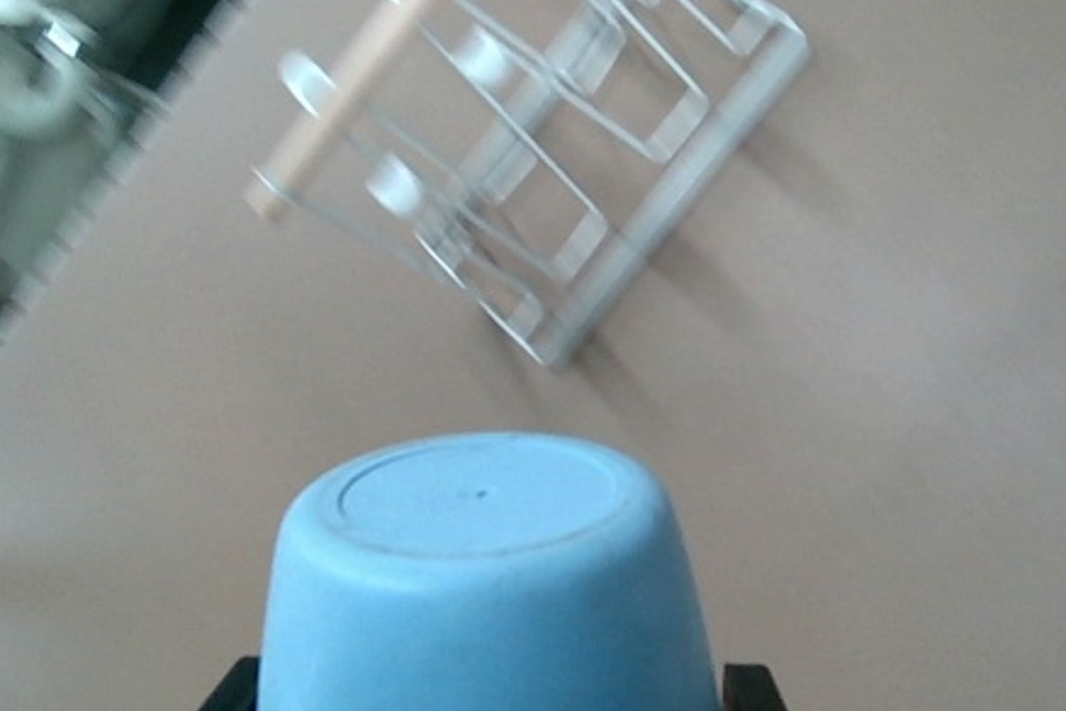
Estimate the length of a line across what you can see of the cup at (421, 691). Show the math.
True size ≈ 6.5 cm
Edge pixels: (259, 691), (714, 691)
Size in pixels = 714 - 259 = 455 px
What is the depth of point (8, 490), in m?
0.808
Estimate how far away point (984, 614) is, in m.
0.393
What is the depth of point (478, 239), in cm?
59.0
